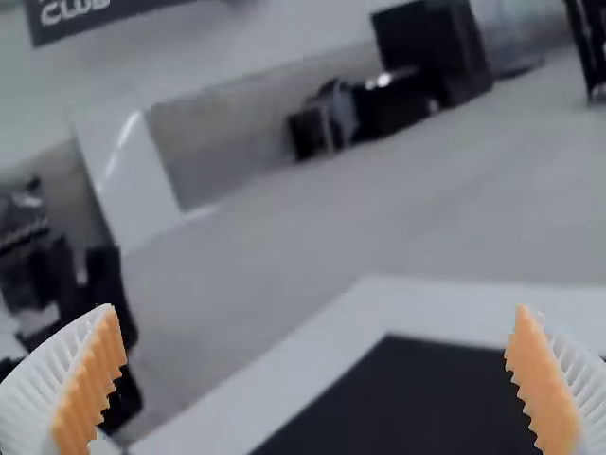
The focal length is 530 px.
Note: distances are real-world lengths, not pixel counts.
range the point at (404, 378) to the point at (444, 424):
7 in.
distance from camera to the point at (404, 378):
37 in.
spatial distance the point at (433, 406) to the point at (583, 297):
18 in.
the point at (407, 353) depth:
41 in.
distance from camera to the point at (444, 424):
31 in.
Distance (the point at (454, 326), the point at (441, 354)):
4 in.
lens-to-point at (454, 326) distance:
42 in.
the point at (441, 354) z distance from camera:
39 in.
